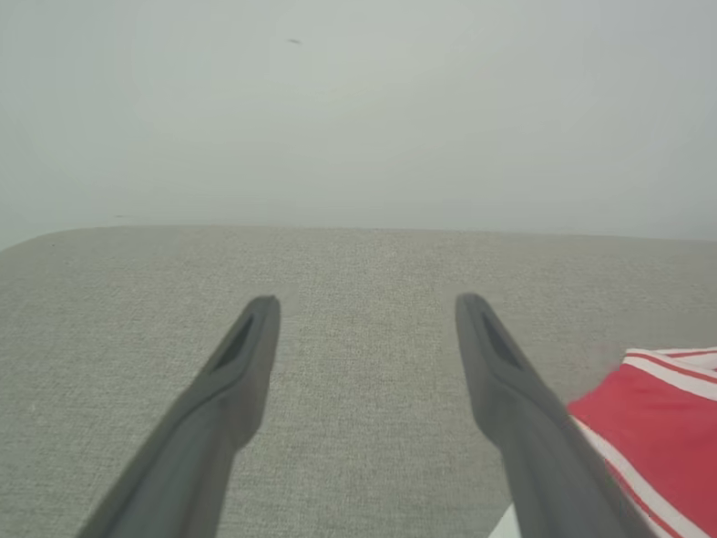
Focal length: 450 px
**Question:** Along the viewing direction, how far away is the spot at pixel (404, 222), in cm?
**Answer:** About 62.4 cm.

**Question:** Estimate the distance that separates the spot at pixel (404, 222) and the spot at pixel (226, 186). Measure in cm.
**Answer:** About 24.9 cm.

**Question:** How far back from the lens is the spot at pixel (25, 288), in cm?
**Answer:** About 36.6 cm.

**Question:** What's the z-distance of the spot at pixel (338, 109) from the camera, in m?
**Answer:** About 0.561 m.

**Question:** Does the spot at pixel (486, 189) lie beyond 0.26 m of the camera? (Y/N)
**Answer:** Y.

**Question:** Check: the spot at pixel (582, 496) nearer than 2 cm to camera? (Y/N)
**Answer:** N.

